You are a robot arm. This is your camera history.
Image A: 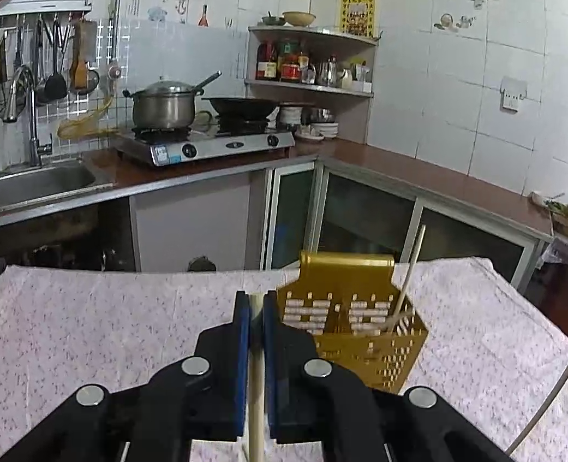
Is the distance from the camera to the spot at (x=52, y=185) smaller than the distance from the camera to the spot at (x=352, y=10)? Yes
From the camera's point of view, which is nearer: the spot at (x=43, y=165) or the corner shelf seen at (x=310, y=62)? The spot at (x=43, y=165)
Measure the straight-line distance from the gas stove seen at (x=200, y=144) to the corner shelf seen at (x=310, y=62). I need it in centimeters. ~106.2 cm
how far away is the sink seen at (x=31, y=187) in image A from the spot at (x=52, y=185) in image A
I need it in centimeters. ~8.4 cm
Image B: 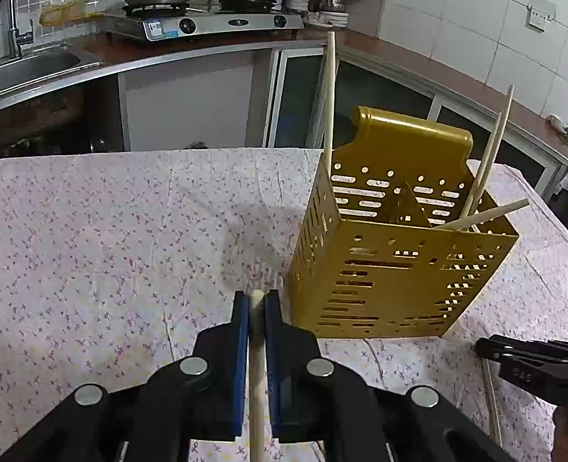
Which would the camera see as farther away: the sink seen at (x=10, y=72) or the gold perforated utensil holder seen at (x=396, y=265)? The sink
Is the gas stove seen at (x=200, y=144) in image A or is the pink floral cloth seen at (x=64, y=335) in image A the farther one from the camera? The gas stove
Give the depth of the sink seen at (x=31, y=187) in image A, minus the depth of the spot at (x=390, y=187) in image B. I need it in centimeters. 62.0 cm
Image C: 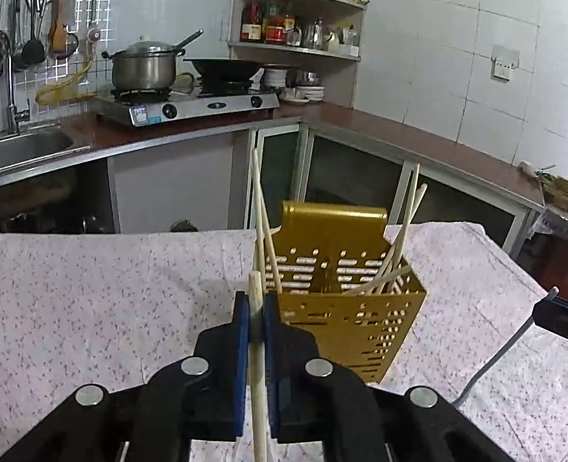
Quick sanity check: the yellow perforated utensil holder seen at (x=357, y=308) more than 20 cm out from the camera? Yes
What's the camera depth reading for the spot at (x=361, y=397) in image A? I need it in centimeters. ~6.9 cm
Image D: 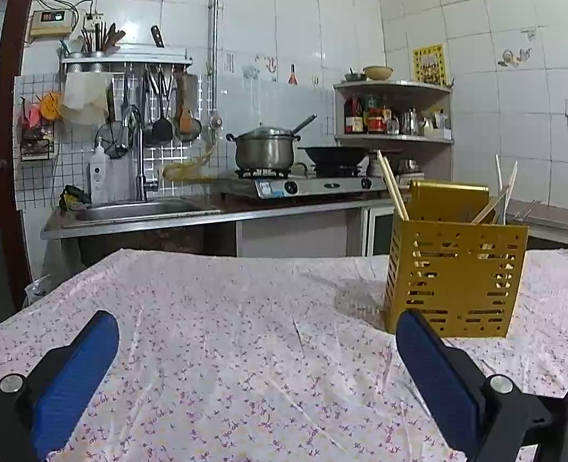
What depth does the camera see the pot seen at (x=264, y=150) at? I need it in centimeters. ~131.3 cm
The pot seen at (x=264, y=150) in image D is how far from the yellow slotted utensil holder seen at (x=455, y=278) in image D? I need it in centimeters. ~109.0 cm
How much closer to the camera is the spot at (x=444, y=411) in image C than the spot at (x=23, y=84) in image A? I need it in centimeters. 85.4 cm
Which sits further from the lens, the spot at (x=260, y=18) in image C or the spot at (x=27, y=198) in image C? The spot at (x=260, y=18) in image C
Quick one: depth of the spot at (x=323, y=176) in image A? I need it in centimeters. ~157.3 cm
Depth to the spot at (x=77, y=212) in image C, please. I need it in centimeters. ~115.4 cm
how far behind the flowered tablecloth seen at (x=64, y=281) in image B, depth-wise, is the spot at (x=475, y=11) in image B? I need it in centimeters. ~94.8 cm
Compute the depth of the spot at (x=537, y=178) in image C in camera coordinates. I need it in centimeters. ~123.1 cm
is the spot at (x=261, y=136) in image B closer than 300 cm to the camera Yes
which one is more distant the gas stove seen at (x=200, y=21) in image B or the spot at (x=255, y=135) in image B The spot at (x=255, y=135) in image B
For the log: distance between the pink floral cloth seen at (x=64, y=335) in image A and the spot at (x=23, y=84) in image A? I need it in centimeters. ~113.1 cm
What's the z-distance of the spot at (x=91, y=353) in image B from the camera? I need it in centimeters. ~21.7 cm
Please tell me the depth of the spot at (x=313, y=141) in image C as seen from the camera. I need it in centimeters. ~151.7 cm
